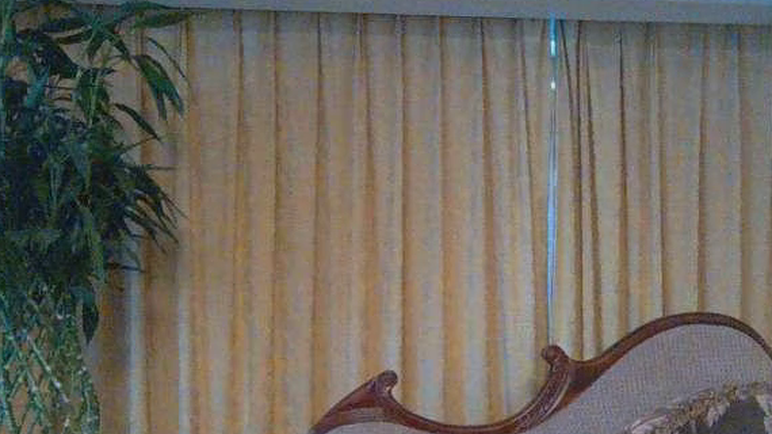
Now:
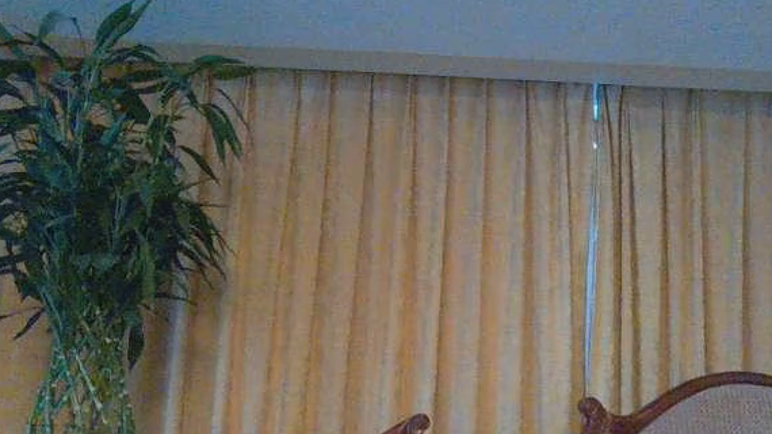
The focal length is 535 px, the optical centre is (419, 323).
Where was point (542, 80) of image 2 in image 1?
[497, 17]
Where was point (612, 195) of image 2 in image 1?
[571, 138]
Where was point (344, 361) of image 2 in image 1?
[309, 320]
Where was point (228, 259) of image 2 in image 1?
[179, 223]
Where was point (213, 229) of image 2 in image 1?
[160, 193]
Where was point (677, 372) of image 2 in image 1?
[636, 312]
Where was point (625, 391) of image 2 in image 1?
[586, 335]
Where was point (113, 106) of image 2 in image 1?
[33, 60]
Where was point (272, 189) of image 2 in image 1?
[221, 144]
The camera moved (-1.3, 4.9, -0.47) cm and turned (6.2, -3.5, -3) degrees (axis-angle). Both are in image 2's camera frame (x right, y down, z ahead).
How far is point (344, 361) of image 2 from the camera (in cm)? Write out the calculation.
Match in image 1: (309, 320)
Lens distortion: small
Without the rotation = (309, 320) rotated by (-6.2, 3.5, 3) degrees = (341, 373)
Parallax in y = 373 - 361 = 12 px
Pixels from centre = 373 - 323 = 50 px
Depth = (focal length * move down - pixels from centre * move ahead) / parallax = (535 * 4.9 - 50 * (-0.47)) / 12 = (2621.5 - (-23.5)) / 12 = 2645 / 12 = 220.4 cm
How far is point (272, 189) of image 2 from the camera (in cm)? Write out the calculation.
Match in image 1: (221, 144)
Lens distortion: small
Without the rotation = (221, 144) rotated by (-6.2, 3.5, 3) degrees = (270, 200)
Parallax in y = 200 - 189 = 11 px
Pixels from centre = 200 - 323 = -123 px
Depth = (focal length * move down - pixels from centre * move ahead) / parallax = (535 * 4.9 - (-123) * (-0.47)) / 11 = (2621.5 - 57.81) / 11 = 2563.69 / 11 = 233.1 cm
